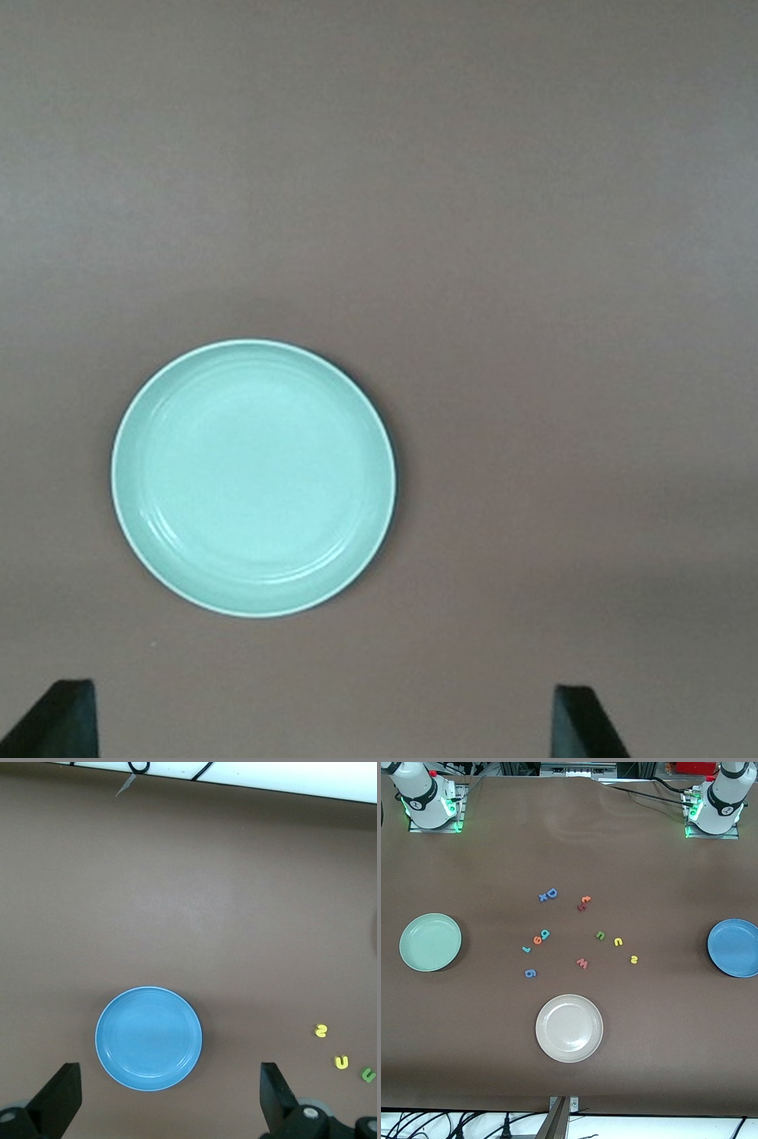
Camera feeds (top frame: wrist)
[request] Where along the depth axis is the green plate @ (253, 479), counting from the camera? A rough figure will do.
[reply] Approx. 0.56 metres.
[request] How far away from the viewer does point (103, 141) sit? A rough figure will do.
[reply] Approx. 0.55 metres.
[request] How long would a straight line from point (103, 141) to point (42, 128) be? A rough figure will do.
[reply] Approx. 0.04 metres.
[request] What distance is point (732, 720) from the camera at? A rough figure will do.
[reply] Approx. 0.57 metres.
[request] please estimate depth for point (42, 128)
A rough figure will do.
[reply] Approx. 0.55 metres.
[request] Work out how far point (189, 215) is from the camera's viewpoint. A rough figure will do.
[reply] Approx. 0.55 metres.
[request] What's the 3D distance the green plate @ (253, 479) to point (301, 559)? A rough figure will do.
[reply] Approx. 0.07 metres.
